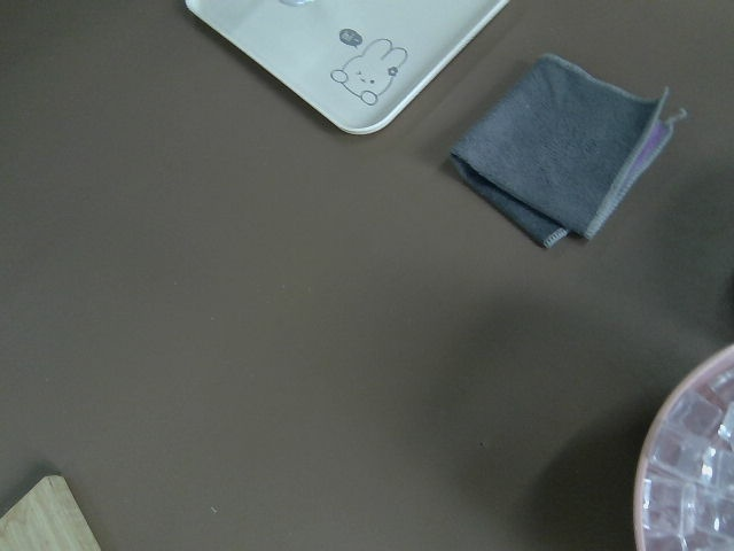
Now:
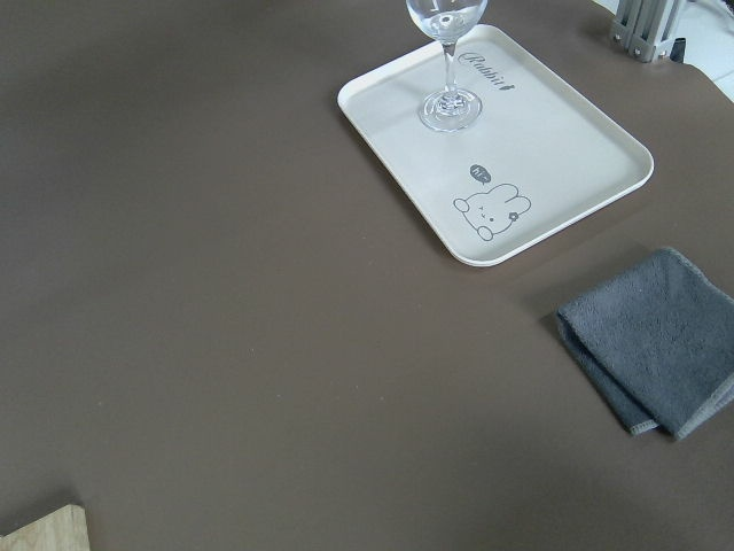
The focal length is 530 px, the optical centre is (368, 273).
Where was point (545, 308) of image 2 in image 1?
[443, 153]
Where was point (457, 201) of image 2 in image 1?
[333, 73]
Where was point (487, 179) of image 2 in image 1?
[359, 41]
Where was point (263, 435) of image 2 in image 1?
[207, 358]
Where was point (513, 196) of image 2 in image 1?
[387, 51]
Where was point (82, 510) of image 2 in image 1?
[59, 477]
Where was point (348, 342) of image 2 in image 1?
[263, 247]
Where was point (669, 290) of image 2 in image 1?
[555, 98]
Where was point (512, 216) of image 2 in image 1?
[391, 71]
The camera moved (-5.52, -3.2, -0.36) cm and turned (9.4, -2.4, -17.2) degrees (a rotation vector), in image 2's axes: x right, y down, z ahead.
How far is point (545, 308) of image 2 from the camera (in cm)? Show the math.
Match in image 1: (443, 153)
Lens distortion: small
With the camera's turn undone = (443, 153) rotated by (-9.4, 2.4, 17.2) degrees = (483, 270)
Shift in x = 483 - 545 = -62 px
Pixels from centre = 483 - 368 = 115 px
Depth = (focal length · move right - pixels from centre · move ahead) / shift = (530 · (-5.52) - 115 · (-0.36)) / (-62) = (-2925.6 - (-41.4)) / (-62) = -2884.2 / (-62) = 46.5 cm
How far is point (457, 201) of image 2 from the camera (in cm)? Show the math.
Match in image 1: (333, 73)
Lens distortion: small
With the camera's turn undone = (333, 73) rotated by (-9.4, 2.4, 17.2) degrees = (401, 168)
Shift in x = 401 - 457 = -56 px
Pixels from centre = 401 - 368 = 33 px
Depth = (focal length · move right - pixels from centre · move ahead) / shift = (530 · (-5.52) - 33 · (-0.36)) / (-56) = (-2925.6 - (-11.88)) / (-56) = -2913.72 / (-56) = 52.0 cm
